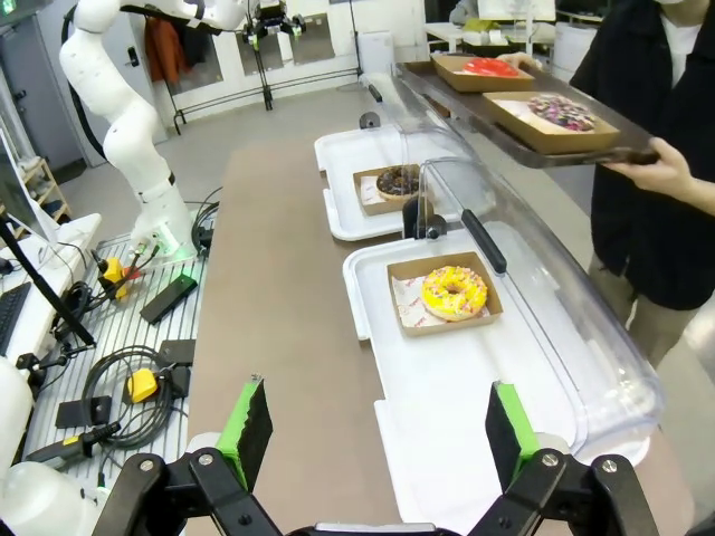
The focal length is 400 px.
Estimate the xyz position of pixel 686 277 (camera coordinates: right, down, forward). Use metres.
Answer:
(0.587, 0.000, 0.555)

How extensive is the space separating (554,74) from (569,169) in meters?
0.97

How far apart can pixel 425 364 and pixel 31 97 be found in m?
4.84

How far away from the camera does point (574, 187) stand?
2.27 m

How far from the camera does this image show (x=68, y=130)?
3.41m

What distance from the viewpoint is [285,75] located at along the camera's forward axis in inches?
154.43

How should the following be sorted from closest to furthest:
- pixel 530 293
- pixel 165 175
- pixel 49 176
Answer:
pixel 530 293
pixel 165 175
pixel 49 176

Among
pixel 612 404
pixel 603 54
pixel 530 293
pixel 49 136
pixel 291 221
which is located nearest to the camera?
pixel 612 404

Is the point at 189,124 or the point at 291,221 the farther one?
the point at 189,124

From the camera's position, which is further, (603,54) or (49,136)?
(49,136)

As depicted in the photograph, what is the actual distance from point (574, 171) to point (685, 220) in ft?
7.25

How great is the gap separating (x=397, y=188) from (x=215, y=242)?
1.258 ft

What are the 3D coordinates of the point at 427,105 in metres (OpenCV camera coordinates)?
(0.140, -0.349, 0.765)

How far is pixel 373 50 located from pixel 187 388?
13.055ft

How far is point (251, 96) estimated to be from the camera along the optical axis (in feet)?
13.15

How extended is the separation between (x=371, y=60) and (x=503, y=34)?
1.60 meters

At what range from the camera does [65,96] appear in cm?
315.2

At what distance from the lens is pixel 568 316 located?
0.33 m

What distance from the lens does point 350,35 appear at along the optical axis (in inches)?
146.03

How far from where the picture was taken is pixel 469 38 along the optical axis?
260.9 centimetres

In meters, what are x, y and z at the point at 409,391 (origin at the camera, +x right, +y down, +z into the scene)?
(0.064, 0.142, 0.487)

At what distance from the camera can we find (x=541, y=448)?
0.10 metres

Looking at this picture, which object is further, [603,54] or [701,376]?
[701,376]
